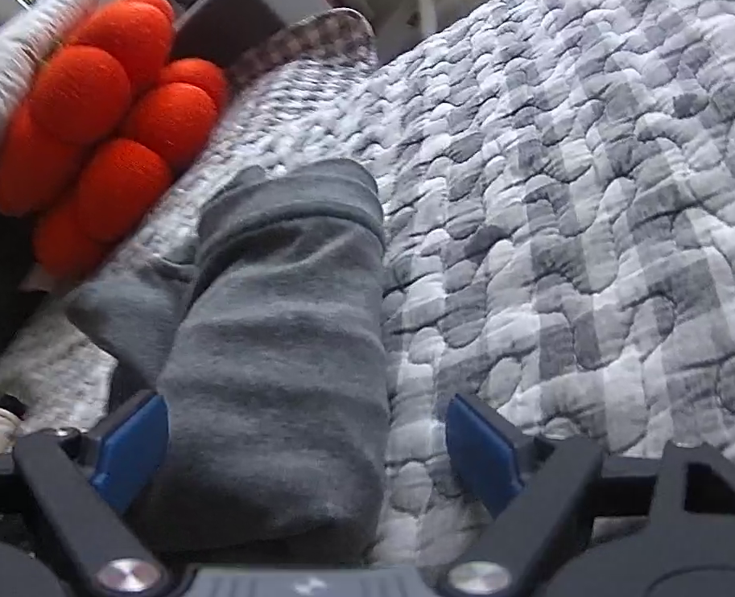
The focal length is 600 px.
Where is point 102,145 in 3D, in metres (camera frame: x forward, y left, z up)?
(0.674, 0.325, 0.188)

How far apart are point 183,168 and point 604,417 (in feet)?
2.14

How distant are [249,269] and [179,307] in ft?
0.20

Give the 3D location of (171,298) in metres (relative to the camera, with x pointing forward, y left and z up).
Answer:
(0.245, 0.082, 0.000)

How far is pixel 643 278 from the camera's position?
0.15 meters

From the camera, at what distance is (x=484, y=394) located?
0.545ft

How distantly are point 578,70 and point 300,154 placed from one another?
0.698ft

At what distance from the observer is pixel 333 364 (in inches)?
6.52

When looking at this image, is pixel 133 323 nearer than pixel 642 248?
No

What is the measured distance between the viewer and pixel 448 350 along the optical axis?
0.619ft

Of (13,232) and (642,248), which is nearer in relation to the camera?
(642,248)

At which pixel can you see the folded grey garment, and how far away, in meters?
[285, 338], 0.170 meters

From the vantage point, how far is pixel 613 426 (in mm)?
132

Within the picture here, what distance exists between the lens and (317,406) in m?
0.15

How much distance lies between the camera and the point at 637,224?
16.1 cm

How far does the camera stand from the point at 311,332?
0.17 meters

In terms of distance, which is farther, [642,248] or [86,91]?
[86,91]

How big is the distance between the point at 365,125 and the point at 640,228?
22.4cm
